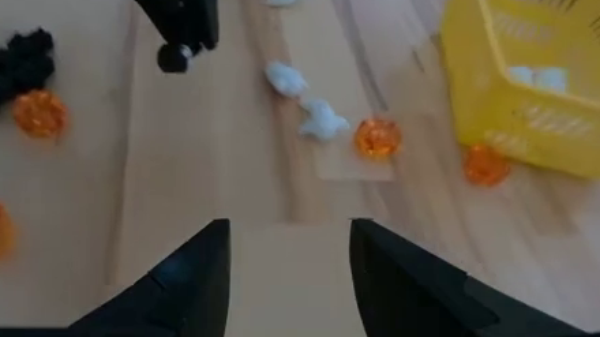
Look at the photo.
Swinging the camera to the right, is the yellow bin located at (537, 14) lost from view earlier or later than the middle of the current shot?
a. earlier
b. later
b. later
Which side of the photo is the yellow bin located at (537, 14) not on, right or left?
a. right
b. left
b. left
